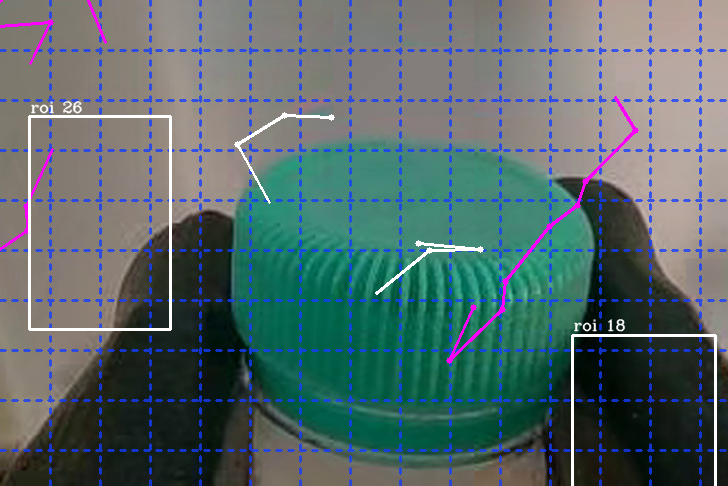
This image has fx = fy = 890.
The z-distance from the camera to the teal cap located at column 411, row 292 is 0.066 metres.
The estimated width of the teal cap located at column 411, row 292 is 0.029 metres.
